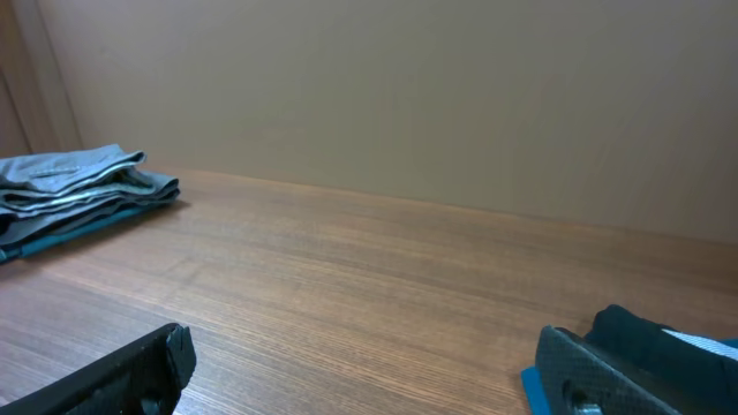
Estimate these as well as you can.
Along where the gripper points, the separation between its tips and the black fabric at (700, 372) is 14.3 centimetres.
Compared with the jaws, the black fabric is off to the right.
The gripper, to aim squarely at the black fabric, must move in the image down.
